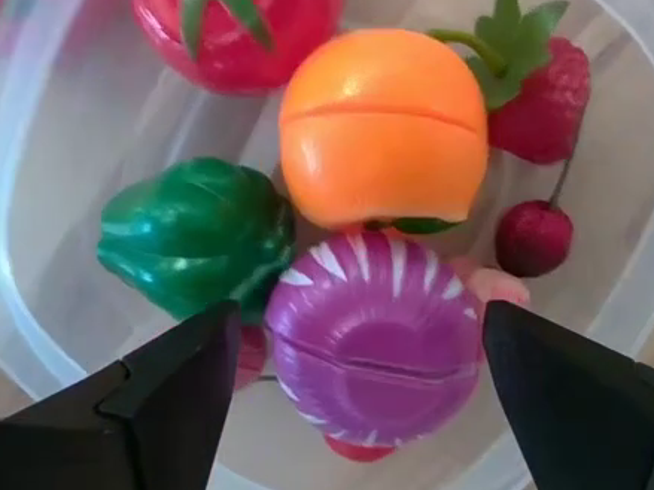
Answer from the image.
Seen from the camera, in which direction would pushing the small cherry @ column 534, row 237 sideways first bring it nearer to the purple striped toy: right or left?
left

Which side of the strawberry @ column 545, row 96 needs a block so the orange @ column 386, row 130 can't slide sideways into it, right or left, from the camera's view?
left

After a horizontal flip (left swapped with right), which half of the image would the small cherry @ column 534, row 237 be in, left or right?
left

After rotating the frame by 180°, which direction from the tomato @ column 239, row 29, left or right, would you look to find the purple striped toy?
left

If a marble started at the strawberry @ column 545, row 96 and rolled straight toward the right edge of the photo, would it cross the photo's centre line?
no

In top-left-origin pixel coordinates, would checking whether the y of the small cherry @ column 534, row 237 is below the y of the tomato @ column 239, row 29 numerically return true?
no

